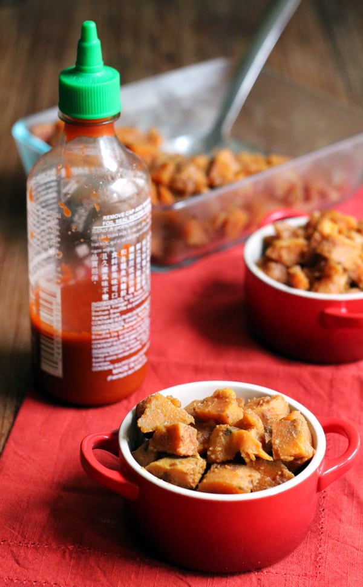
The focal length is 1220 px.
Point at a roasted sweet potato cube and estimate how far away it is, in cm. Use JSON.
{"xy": [228, 479], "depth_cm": 58.8}
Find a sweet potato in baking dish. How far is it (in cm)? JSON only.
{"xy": [223, 442], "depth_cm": 60.6}
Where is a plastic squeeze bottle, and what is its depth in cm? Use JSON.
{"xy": [90, 244], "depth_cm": 67.9}
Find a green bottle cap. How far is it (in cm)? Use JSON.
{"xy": [89, 81], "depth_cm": 63.8}
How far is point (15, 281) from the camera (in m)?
0.862
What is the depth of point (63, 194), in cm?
67.8
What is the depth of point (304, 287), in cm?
76.6
